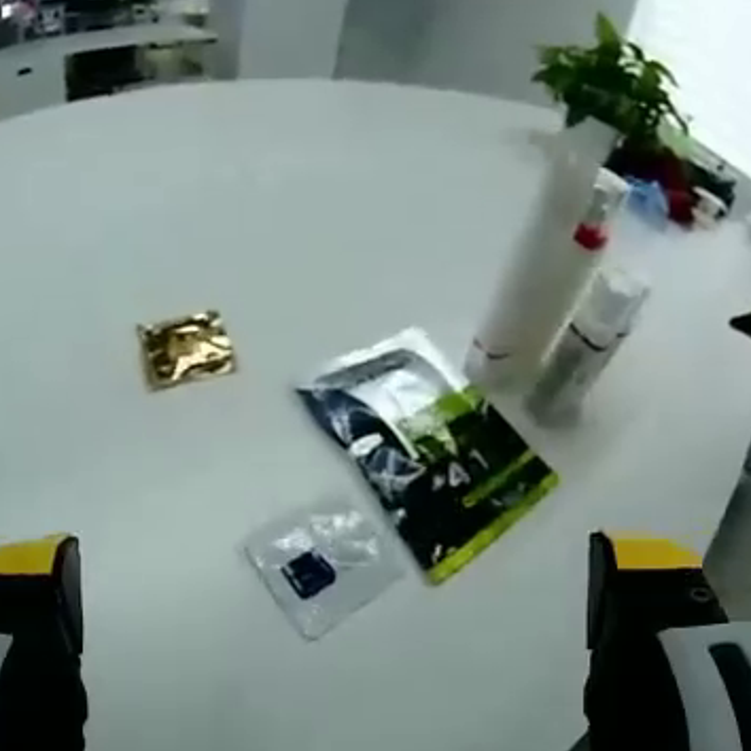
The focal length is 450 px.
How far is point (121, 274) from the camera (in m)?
0.357
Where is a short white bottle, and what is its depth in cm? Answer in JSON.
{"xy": [588, 336], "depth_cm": 24.0}
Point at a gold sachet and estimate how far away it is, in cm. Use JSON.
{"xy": [187, 346], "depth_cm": 30.8}
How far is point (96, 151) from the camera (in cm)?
55.0
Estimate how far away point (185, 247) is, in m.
0.396
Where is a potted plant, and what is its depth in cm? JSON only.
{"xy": [618, 92], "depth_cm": 69.2}
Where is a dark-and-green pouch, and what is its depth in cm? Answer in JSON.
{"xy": [427, 450], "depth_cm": 26.8}
